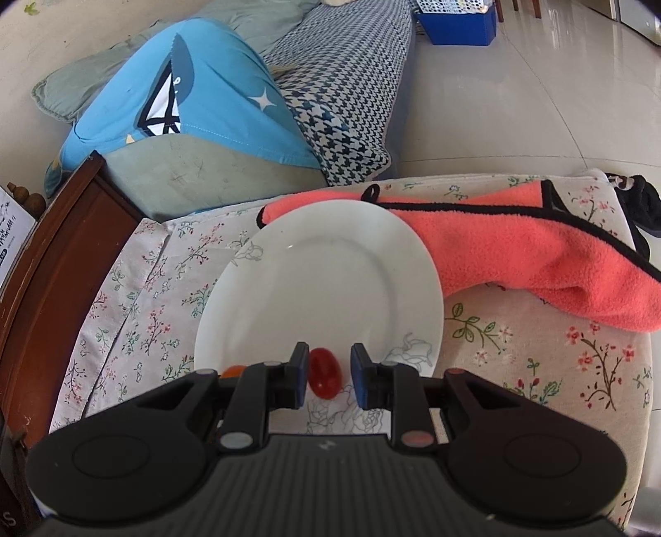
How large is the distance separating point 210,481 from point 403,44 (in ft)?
3.94

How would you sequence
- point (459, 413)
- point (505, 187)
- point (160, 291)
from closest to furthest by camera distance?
point (459, 413) < point (505, 187) < point (160, 291)

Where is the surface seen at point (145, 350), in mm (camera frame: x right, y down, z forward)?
(-205, 82, 300)

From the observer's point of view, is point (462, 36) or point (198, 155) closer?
point (198, 155)

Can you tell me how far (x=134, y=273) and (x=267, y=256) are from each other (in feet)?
0.85

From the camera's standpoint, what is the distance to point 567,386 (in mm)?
131

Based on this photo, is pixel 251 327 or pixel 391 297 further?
pixel 251 327

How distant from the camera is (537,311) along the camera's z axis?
0.16m

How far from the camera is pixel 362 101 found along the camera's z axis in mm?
498

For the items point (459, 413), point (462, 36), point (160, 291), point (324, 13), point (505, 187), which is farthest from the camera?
point (462, 36)

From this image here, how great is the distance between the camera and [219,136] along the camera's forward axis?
287 millimetres

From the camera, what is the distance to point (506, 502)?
0.113 feet

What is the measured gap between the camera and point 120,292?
37.2 centimetres

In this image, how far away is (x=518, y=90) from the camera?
769mm

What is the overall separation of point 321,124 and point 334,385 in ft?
1.06

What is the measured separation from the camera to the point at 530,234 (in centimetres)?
14.1

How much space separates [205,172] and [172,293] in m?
0.15

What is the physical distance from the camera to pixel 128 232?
43.0 centimetres

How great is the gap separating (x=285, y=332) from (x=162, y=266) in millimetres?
266

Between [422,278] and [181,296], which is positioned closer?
[422,278]

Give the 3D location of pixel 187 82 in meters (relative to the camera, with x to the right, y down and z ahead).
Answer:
(-0.136, -0.191, 0.234)

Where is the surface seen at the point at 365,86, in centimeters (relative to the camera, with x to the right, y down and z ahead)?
(7.8, -37.8, 52.0)

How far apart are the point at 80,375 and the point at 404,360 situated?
415 mm
